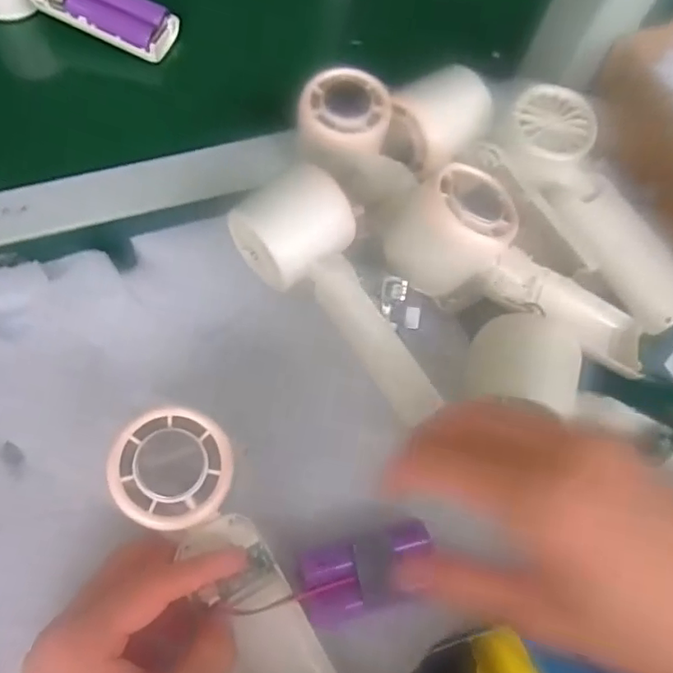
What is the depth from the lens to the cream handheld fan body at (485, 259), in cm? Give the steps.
Opposite edges: (383, 235), (640, 364)
Real size across the line of sight ≈ 16.6 cm
Size in pixels = √((640 − 383)² + (364 − 235)²) = 288 px
Focal length ≈ 580 px
Depth = focal length × real size / size in pixels = 580 × 16.6 / 288 = 33.4 cm
